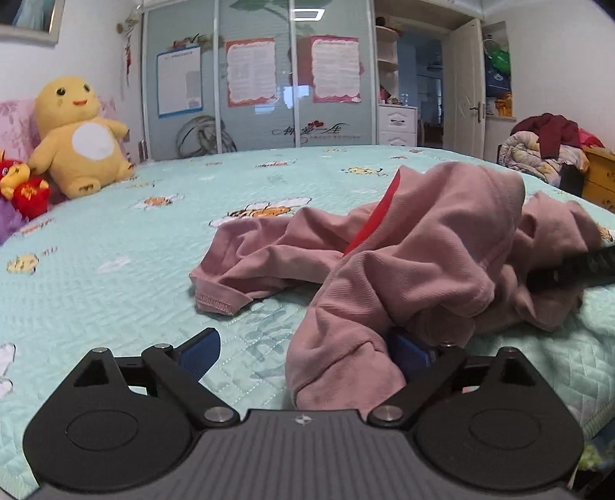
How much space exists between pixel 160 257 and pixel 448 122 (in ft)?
11.48

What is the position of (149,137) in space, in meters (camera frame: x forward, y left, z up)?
(2.147, 1.406, 1.020)

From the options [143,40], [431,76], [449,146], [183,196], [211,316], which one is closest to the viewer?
[211,316]

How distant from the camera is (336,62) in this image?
6.777ft

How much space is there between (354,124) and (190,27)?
1.74 m

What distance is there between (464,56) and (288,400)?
3.40 m

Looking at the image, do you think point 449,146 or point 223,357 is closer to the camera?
point 223,357

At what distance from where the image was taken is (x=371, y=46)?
2.00m

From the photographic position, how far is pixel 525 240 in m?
0.17

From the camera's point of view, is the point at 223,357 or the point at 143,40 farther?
the point at 143,40

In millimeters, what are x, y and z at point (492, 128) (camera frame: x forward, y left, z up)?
(2299, -1889, 1268)

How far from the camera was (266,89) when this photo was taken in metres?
2.13

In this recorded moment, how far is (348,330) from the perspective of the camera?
0.369 ft

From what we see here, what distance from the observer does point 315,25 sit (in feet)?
6.25

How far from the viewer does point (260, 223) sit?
0.955 ft

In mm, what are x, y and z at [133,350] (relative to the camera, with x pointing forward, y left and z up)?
(177, 131, -75)

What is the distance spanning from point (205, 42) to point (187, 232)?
2395 millimetres

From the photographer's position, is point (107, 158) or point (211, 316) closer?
point (211, 316)

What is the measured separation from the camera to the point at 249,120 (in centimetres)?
223.2

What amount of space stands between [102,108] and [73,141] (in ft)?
2.15

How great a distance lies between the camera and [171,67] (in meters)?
1.92

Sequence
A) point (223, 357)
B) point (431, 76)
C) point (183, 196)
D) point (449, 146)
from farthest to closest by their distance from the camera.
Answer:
point (431, 76)
point (449, 146)
point (183, 196)
point (223, 357)

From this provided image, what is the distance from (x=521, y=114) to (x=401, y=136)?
1.22 metres
